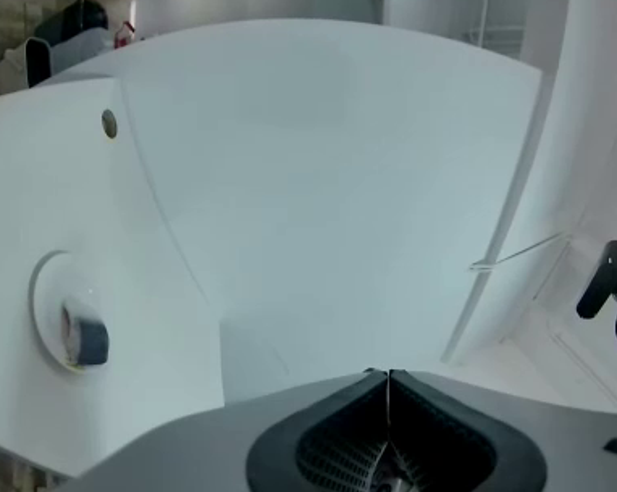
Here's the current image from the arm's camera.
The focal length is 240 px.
How far is the surface at (x=314, y=183) beyond the surface at (x=314, y=86) as seen from the camera? Use centimetres. Leave out the unit.
=> 15.6
Between the surface at (x=567, y=71) and the surface at (x=483, y=39), which is further from where the shot was taken?
=> surface at (x=483, y=39)
Range to the surface at (x=320, y=266)? Use centimetres. Leave out the unit.
=> 93.2
